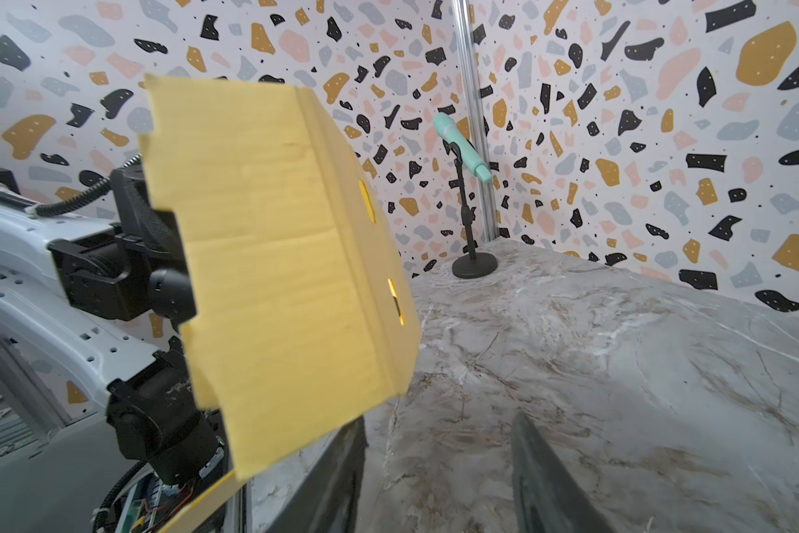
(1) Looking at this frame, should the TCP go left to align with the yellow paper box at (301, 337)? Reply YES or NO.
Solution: YES
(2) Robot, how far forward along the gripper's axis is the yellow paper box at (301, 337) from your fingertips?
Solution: 0.5 centimetres
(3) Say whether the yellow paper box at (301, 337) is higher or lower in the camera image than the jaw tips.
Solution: higher
